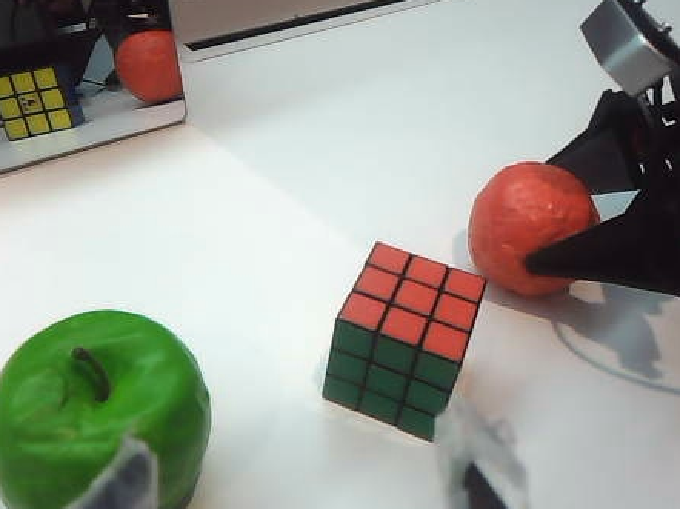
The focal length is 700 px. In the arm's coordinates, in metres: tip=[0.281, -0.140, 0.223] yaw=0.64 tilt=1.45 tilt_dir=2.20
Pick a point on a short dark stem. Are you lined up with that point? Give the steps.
Short dark stem: pixel (82, 354)
Spot straight below the gripper: below the picture
Error right in the picture ≈ -0.081 m
Error up in the picture ≈ 0.110 m
Picture right, in the arm's axes = (cos(yaw), sin(yaw)) = (cos(0.64), sin(0.64)) = (0.802, 0.597)
Picture up, in the arm's axes = (-sin(yaw), cos(yaw)) = (-0.597, 0.802)
Move = error right · picture right + error up · picture up = -0.081 · (0.802, 0.597) + 0.110 · (-0.597, 0.802) = (-0.131, 0.040) m
Target = tip + move = (0.281, -0.140) + (-0.131, 0.040) = (0.150, -0.100) m
Distance to move = √((-0.131)² + 0.040²) = 0.137 m
Lined up (within 0.02 m)? 0.137 ≥ 0.02, so no
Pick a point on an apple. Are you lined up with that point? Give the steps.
Apple: pixel (105, 374)
Spot straight below the gripper: below the picture
Error right in the picture ≈ -0.075 m
Error up in the picture ≈ 0.112 m
Picture right, in the arm's axes = (cos(yaw), sin(yaw)) = (cos(0.64), sin(0.64)) = (0.802, 0.597)
Picture up, in the arm's axes = (-sin(yaw), cos(yaw)) = (-0.597, 0.802)
Move = error right · picture right + error up · picture up = -0.075 · (0.802, 0.597) + 0.112 · (-0.597, 0.802) = (-0.127, 0.045) m
Target = tip + move = (0.281, -0.140) + (-0.127, 0.045) = (0.154, -0.095) m
Distance to move = √((-0.127)² + 0.045²) = 0.135 m
Lined up (within 0.02 m)? 0.135 ≥ 0.02, so no
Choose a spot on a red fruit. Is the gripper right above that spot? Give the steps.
Red fruit: pixel (533, 205)
Spot straight below the gripper: below the picture
Error right in the picture ≈ 0.107 m
Error up in the picture ≈ 0.249 m
Picture right, in the arm's axes = (cos(yaw), sin(yaw)) = (cos(0.64), sin(0.64)) = (0.802, 0.597)
Picture up, in the arm's axes = (-sin(yaw), cos(yaw)) = (-0.597, 0.802)
Move = error right · picture right + error up · picture up = 0.107 · (0.802, 0.597) + 0.249 · (-0.597, 0.802) = (-0.063, 0.264) m
Target = tip + move = (0.281, -0.140) + (-0.063, 0.264) = (0.218, 0.124) m
Distance to move = √((-0.063)² + 0.264²) = 0.271 m
Lined up (within 0.02 m)? 0.271 ≥ 0.02, so no
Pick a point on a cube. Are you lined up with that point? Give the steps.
Cube: pixel (403, 328)
Spot straight below the gripper: below the picture
Error right in the picture ≈ 0.035 m
Error up in the picture ≈ 0.157 m
Picture right, in the arm's axes = (cos(yaw), sin(yaw)) = (cos(0.64), sin(0.64)) = (0.802, 0.597)
Picture up, in the arm's axes = (-sin(yaw), cos(yaw)) = (-0.597, 0.802)
Move = error right · picture right + error up · picture up = 0.035 · (0.802, 0.597) + 0.157 · (-0.597, 0.802) = (-0.066, 0.147) m
Target = tip + move = (0.281, -0.140) + (-0.066, 0.147) = (0.215, 0.007) m
Distance to move = √((-0.066)² + 0.147²) = 0.161 m
Lined up (within 0.02 m)? 0.161 ≥ 0.02, so no
